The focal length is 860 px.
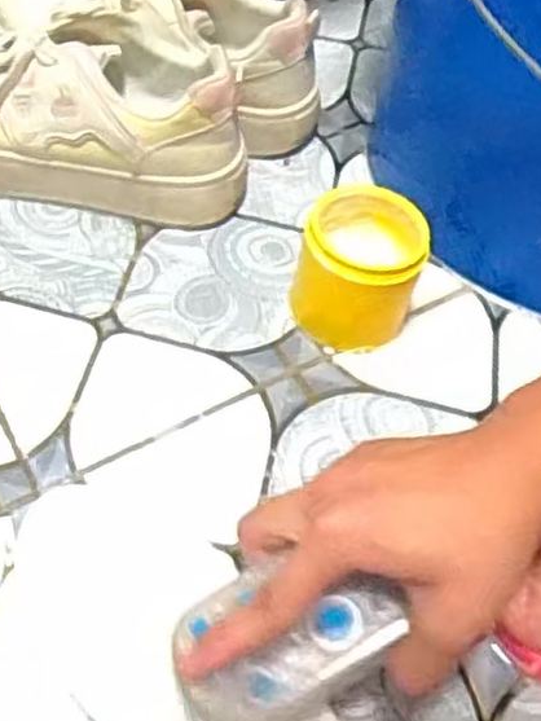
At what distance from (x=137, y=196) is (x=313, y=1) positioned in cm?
30.0

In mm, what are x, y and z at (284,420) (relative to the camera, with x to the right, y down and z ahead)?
(6, 30, 471)

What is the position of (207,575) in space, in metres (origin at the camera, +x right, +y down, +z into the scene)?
(-0.030, 0.096, 0.420)

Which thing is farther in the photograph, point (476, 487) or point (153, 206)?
point (153, 206)

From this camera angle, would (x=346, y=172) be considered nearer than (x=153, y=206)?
No

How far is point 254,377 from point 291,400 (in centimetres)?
2.4

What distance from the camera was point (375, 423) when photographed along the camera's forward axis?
1.560 ft

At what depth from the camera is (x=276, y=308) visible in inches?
20.11

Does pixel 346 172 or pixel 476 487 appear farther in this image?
pixel 346 172

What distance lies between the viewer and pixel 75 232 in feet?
1.72

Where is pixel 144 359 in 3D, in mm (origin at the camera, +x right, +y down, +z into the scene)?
(-70, -1, 481)

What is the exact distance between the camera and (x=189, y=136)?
0.48m

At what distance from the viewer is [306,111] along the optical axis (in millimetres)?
564

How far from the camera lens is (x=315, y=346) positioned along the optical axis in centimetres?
50.0

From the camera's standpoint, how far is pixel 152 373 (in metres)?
0.48

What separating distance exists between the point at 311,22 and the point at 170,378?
238mm

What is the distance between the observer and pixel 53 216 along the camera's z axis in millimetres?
530

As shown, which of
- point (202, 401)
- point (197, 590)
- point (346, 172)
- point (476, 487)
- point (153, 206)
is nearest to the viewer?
point (476, 487)

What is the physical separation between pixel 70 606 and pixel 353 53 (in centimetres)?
46.9

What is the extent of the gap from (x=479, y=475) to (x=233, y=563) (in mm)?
137

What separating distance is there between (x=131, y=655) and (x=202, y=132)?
272 millimetres

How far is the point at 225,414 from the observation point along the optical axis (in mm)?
468

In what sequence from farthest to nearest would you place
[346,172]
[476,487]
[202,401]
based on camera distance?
[346,172], [202,401], [476,487]
